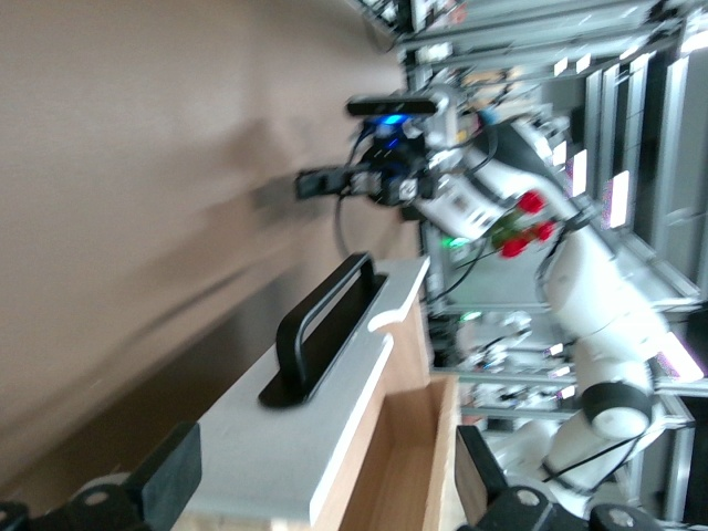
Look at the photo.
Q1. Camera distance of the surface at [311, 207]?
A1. 0.630 m

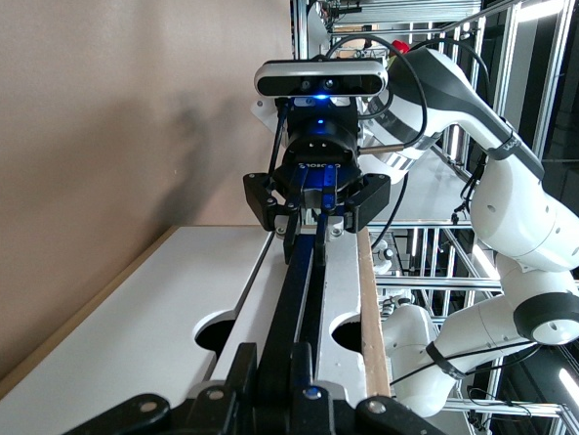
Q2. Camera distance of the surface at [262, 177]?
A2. 0.351 m

